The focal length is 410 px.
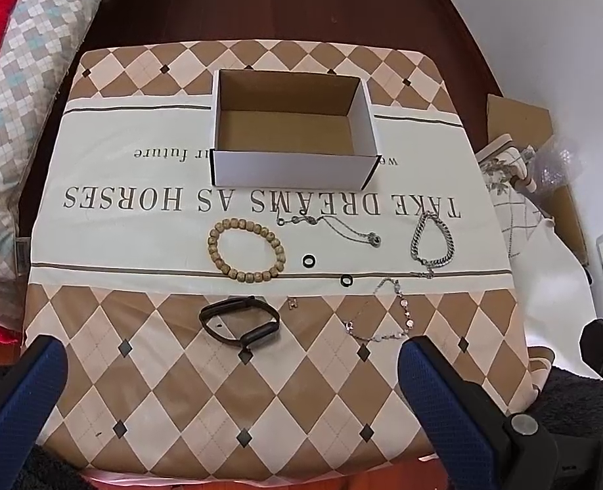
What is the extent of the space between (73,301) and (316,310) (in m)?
0.255

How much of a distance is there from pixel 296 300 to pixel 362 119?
225 mm

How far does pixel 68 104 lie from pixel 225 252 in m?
0.319

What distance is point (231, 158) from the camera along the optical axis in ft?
1.318

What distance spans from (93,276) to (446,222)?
0.418m

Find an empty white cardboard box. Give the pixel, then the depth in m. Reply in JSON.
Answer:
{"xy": [293, 129], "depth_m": 0.498}

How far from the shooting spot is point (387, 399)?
391 millimetres

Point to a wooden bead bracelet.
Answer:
(244, 247)

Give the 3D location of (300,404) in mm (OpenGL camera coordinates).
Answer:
(3, -156, -375)

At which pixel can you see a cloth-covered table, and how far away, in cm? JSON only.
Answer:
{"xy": [161, 398], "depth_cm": 35.3}

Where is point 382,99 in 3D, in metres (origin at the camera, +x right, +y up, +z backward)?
(0.122, 0.206, -0.548)

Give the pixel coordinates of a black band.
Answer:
(242, 326)

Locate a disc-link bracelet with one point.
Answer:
(381, 312)

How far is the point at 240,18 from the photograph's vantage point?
1233mm

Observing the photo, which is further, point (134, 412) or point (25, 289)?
point (25, 289)

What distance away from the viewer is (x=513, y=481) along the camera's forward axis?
6.1cm

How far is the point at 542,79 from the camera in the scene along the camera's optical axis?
3.117 feet

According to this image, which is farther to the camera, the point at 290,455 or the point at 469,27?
the point at 469,27

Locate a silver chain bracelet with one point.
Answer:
[433, 242]

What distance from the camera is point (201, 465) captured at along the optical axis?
336mm

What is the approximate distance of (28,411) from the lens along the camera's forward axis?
76 mm

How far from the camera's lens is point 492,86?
1.207m

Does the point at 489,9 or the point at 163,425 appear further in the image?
the point at 489,9
